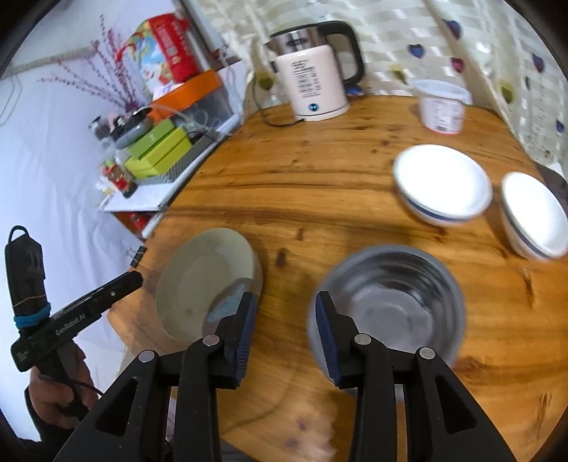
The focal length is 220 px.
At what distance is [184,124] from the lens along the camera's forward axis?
1.914ft

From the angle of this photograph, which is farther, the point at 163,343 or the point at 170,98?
the point at 170,98

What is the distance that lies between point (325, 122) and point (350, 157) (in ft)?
0.562

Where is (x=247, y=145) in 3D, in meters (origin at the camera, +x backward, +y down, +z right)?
(-0.486, -0.230, -0.087)

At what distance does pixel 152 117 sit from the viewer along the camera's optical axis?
53.7 centimetres

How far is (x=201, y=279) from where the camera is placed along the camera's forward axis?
273 mm

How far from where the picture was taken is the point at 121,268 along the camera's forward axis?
0.991 meters

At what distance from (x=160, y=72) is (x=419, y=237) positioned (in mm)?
830

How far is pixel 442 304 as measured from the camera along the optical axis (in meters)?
0.143

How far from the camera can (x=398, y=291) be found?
0.181m

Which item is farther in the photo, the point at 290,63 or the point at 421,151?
the point at 290,63

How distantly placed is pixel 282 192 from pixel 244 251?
0.133 metres

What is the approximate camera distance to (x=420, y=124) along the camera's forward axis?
1.101ft

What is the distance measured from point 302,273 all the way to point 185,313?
0.157 meters

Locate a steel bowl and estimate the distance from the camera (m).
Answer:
[394, 302], 0.180 m

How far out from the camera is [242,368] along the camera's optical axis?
2.89 inches

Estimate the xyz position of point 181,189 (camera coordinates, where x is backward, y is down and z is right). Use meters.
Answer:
(-0.557, -0.147, -0.289)
